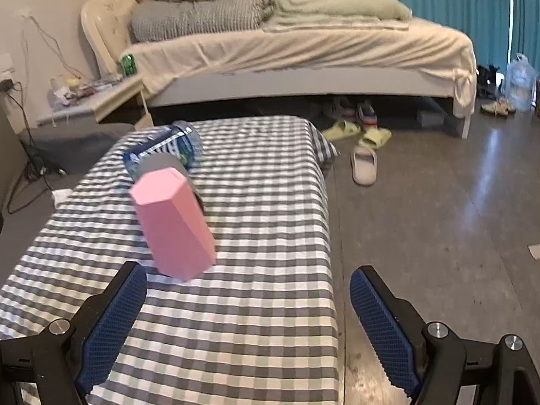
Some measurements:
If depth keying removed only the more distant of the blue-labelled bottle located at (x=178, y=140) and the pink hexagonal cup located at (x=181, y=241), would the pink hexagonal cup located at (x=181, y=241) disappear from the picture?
no
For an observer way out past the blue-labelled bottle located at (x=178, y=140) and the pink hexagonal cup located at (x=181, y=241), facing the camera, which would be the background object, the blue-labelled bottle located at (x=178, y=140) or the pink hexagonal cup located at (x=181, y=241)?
the pink hexagonal cup
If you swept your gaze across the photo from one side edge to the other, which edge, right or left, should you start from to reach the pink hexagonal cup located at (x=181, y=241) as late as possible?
right
